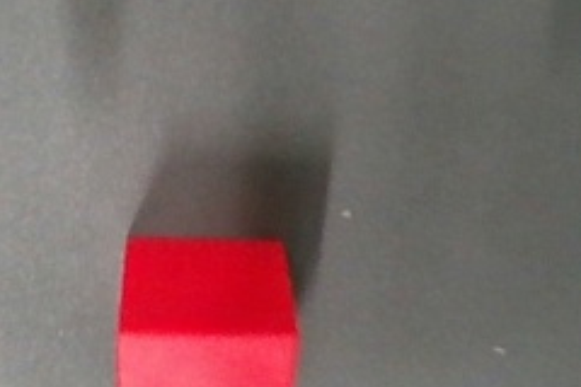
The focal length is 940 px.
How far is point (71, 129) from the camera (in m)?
0.19
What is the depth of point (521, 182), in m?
0.20
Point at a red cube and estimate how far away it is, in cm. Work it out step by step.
Position in the image: (206, 313)
Endpoints: (119, 353), (296, 353)
Size in pixels = 296 - 119 = 177 px
Physical size ≈ 3.3 cm
Depth = focal length × physical size / size in pixels = 940 × 3.3 / 177 = 17.5 cm
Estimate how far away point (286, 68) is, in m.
0.18
